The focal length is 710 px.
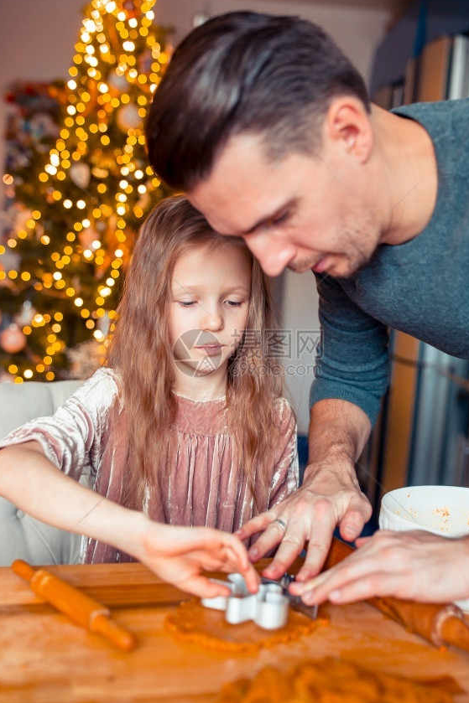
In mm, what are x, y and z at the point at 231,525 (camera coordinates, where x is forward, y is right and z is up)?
(1262, -6, -311)

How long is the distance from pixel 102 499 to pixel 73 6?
4.19 m

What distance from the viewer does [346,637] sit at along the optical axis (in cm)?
67

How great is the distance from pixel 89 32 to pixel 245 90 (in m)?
2.52

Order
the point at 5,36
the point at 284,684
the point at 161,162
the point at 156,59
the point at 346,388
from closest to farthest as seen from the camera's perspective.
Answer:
the point at 284,684
the point at 161,162
the point at 346,388
the point at 156,59
the point at 5,36

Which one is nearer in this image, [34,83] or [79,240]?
[79,240]

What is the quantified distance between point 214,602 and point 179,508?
1.82 ft

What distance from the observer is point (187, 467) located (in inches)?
49.9

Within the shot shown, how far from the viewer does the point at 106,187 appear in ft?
9.78

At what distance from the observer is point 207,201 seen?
0.80 metres

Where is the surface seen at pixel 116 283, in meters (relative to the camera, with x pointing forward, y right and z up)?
(2.97, -0.49, 0.28)

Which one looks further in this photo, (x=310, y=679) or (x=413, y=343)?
(x=413, y=343)

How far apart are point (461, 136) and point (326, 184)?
0.69 ft

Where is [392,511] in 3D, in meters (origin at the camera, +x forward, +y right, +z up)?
(0.82, 0.18, -0.19)

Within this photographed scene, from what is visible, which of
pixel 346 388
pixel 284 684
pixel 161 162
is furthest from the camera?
pixel 346 388

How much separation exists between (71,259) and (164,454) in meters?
2.00

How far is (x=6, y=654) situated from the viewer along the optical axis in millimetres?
603

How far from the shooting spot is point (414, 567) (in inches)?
26.1

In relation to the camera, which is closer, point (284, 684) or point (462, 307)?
point (284, 684)

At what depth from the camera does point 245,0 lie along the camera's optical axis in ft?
14.0

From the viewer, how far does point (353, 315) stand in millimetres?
1200

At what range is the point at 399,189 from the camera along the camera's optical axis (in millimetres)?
884

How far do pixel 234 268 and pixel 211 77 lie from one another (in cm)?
46
